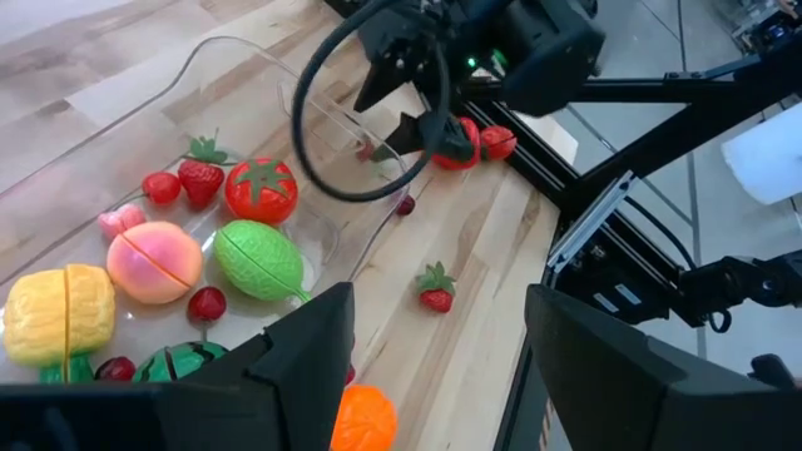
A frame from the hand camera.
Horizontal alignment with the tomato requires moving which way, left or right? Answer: Left.
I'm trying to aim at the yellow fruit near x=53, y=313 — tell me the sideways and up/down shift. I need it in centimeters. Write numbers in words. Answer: Twenty centimetres to the left and six centimetres down.
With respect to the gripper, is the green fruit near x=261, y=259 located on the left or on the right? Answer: Left.
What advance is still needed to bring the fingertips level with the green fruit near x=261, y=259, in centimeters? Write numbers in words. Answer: Sixteen centimetres.
